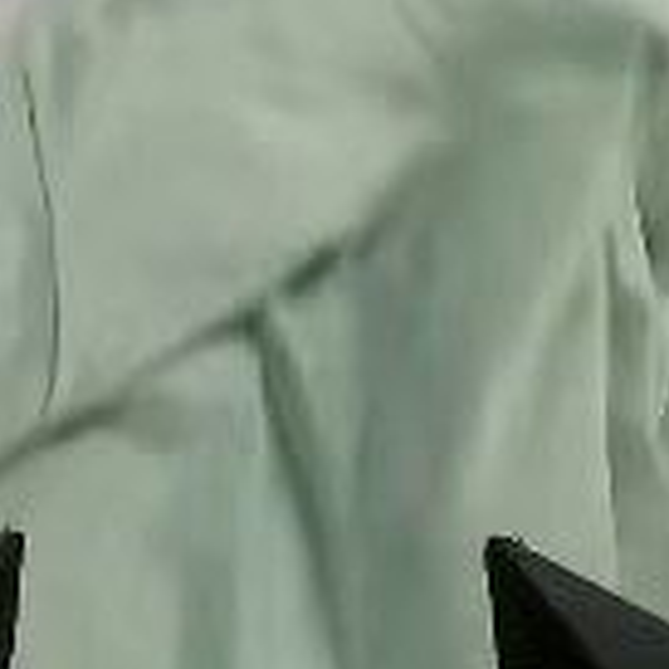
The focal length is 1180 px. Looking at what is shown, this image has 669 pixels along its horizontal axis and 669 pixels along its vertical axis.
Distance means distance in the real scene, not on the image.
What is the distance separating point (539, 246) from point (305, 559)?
0.598ft

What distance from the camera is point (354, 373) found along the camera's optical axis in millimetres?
439

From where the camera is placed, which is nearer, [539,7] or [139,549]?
[139,549]

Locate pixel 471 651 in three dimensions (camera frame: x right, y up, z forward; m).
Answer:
(0.054, -0.126, 0.464)

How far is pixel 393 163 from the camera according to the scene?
1.523 ft

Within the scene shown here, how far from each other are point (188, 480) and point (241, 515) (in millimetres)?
25

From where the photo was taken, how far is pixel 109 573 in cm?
36.5

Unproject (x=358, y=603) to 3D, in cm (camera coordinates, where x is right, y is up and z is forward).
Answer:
(0.9, -9.9, 43.0)

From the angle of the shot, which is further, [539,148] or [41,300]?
[539,148]

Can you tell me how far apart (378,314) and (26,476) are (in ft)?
0.51

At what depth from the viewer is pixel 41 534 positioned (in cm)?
35.1

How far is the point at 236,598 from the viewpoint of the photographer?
396 mm

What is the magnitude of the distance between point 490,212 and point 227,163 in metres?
0.13

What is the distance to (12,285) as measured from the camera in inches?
13.93

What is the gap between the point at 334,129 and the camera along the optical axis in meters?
0.45

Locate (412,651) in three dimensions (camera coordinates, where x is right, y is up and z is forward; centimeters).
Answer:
(3.0, -12.1, 44.5)

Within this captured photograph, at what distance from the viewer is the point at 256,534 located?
1.325ft

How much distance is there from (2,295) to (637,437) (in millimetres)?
301

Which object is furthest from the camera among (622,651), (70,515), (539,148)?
(539,148)

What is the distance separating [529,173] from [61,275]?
0.23 m

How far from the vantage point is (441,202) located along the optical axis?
47.9cm

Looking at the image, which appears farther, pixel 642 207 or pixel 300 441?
pixel 642 207

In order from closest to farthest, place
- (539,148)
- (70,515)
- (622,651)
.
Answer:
(622,651) → (70,515) → (539,148)
